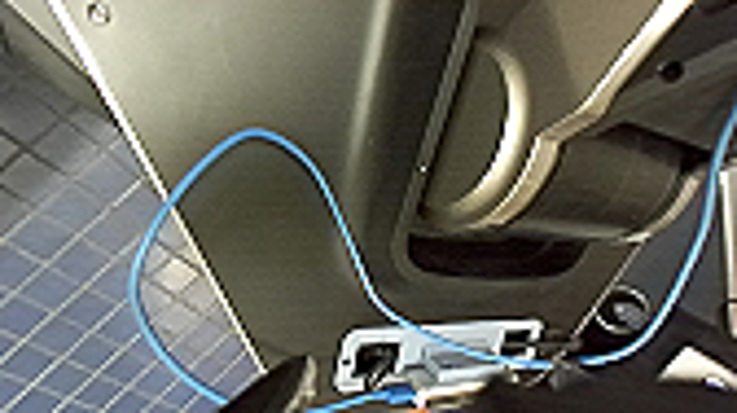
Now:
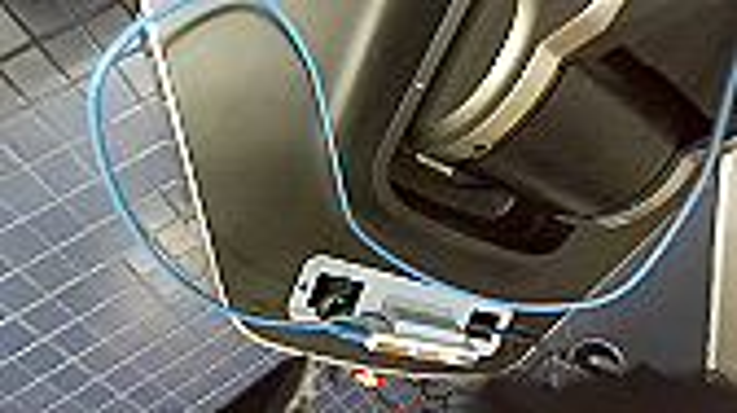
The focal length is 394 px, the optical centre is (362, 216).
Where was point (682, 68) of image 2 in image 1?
[679, 125]
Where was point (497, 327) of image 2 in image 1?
[530, 339]
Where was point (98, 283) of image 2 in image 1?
[139, 352]
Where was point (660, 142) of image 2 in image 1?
[665, 170]
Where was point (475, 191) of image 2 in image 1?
hidden
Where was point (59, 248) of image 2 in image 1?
[94, 330]
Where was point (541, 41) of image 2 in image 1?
[538, 134]
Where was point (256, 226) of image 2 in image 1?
[291, 324]
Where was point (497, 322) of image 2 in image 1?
[529, 336]
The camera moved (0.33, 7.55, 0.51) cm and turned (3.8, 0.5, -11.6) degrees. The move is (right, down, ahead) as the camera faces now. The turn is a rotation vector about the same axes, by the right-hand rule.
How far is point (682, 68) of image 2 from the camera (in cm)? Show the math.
In image 1: (679, 125)
Lens distortion: small
With the camera's turn undone = (679, 125) rotated by (-3.8, -0.5, 11.6) degrees = (680, 216)
Shift in y = 216 - 68 = 148 px
Pixels from centre = 216 - 216 = 0 px
Depth = (focal length * move down - pixels from centre * move ahead) / shift = (394 * 7.55 - 0 * 0.51) / 148 = (2974.7 - 0) / 148 = 2974.7 / 148 = 20.1 cm
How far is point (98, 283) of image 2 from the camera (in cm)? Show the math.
In image 1: (139, 352)
Lens distortion: small
With the camera's turn undone = (139, 352) rotated by (-3.8, -0.5, 11.6) degrees = (103, 333)
Shift in y = 333 - 283 = 50 px
Pixels from centre = 333 - 216 = 117 px
Depth = (focal length * move down - pixels from centre * move ahead) / shift = (394 * 7.55 - 117 * 0.51) / 50 = (2974.7 - 59.67) / 50 = 2915.03 / 50 = 58.3 cm
